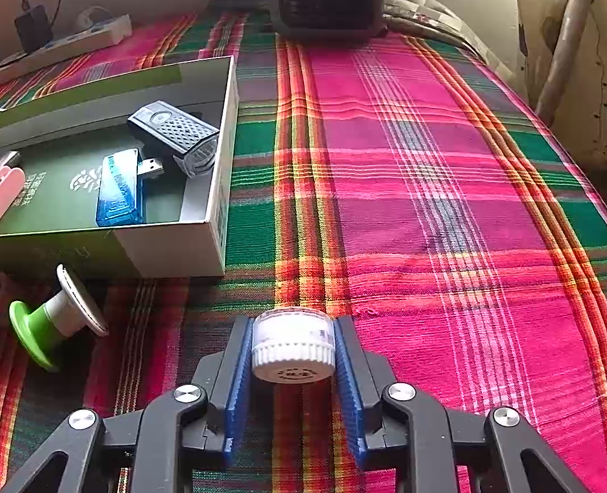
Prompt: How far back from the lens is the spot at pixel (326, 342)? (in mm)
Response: 107

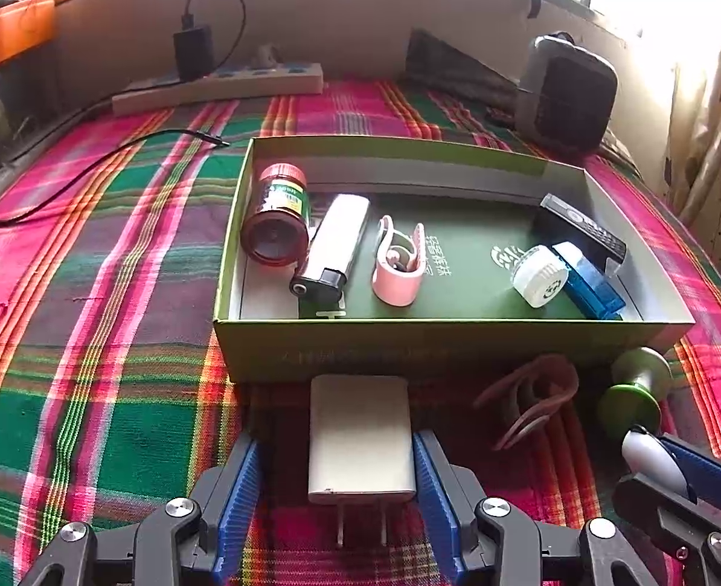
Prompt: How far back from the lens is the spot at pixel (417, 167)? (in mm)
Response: 231

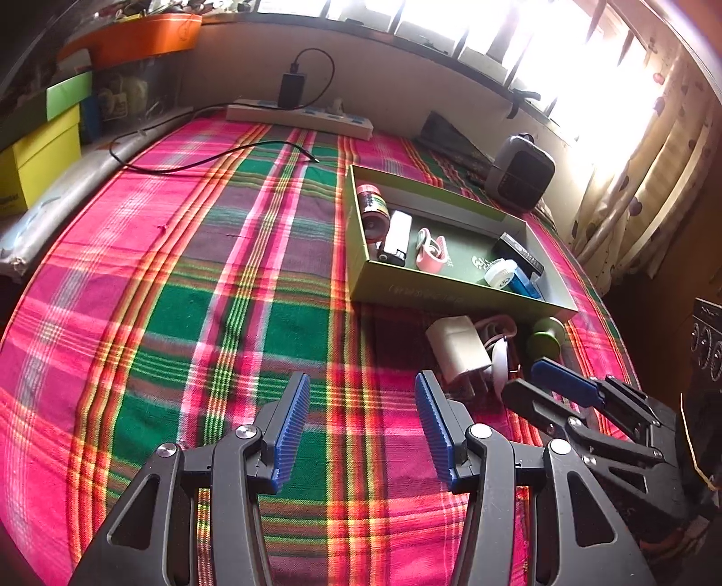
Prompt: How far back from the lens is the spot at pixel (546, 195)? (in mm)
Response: 605

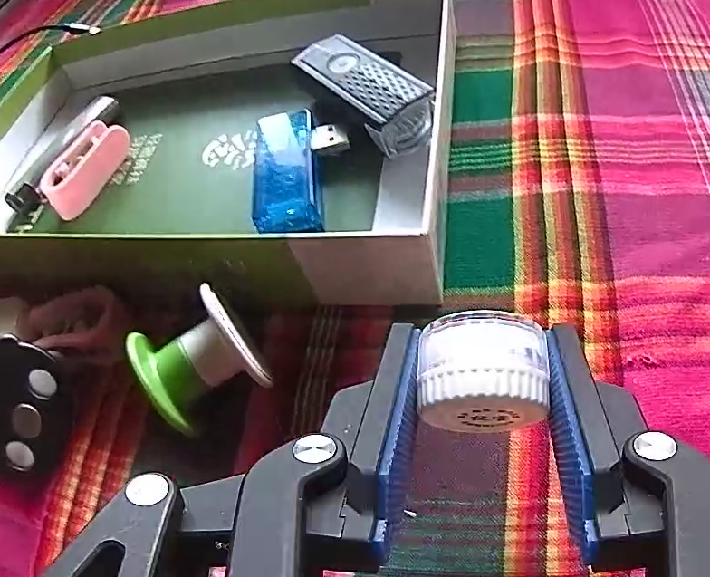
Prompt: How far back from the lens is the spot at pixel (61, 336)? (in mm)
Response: 174

